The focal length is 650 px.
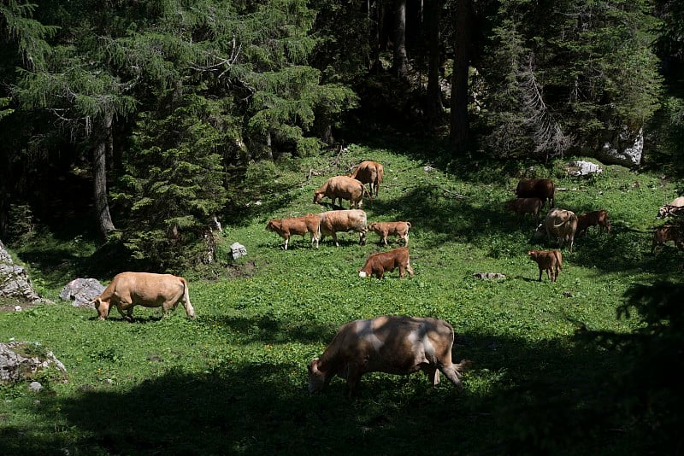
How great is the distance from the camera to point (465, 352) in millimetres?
13852

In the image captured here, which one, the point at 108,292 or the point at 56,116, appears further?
the point at 56,116

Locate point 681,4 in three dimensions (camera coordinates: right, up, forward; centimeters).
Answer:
(719, 474, 1375)

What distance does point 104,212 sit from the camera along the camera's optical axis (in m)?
29.0

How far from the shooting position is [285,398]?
11570 millimetres

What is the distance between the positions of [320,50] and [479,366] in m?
27.3

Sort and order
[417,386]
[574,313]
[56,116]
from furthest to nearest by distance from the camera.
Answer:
[56,116], [574,313], [417,386]

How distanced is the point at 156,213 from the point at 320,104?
11791mm

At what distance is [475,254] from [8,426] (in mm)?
16447

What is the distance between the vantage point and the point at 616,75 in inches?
1196

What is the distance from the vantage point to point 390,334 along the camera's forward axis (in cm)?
1146

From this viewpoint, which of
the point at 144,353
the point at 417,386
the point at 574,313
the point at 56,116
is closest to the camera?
the point at 417,386

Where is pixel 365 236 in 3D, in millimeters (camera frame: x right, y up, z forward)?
(897, -310, 24734)

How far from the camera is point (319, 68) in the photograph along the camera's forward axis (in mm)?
37062

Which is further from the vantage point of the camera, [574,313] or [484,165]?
[484,165]

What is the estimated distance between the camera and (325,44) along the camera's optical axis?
36688 mm

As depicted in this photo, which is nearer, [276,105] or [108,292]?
[108,292]

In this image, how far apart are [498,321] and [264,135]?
19.2 meters

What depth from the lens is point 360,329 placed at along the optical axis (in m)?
11.7

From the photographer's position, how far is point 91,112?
2480cm

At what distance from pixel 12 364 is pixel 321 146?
75.1ft

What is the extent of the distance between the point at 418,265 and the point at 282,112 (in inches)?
414

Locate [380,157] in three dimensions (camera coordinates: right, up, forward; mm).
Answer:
(2027, 3675, 33781)
